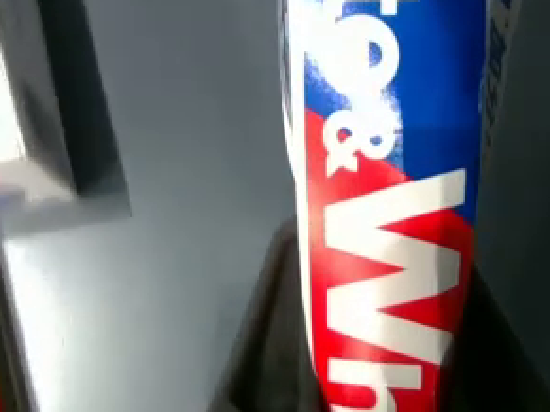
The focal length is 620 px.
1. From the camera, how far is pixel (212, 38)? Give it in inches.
about 8.0 inches
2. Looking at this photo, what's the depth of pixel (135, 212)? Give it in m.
about 0.186 meters
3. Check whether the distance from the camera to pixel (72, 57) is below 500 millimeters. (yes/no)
yes
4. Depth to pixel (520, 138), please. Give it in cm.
about 20.8 centimeters
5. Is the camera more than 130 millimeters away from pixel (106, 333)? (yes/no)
yes
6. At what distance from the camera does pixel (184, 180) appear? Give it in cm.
about 19.0 centimeters
